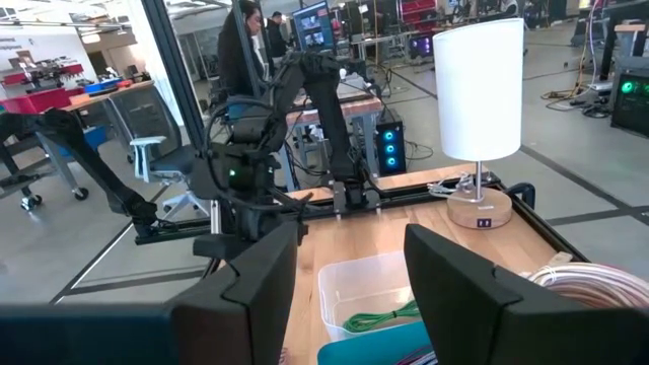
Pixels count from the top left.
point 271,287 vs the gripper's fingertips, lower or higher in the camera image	lower
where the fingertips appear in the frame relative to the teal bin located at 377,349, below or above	above
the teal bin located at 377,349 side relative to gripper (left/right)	right
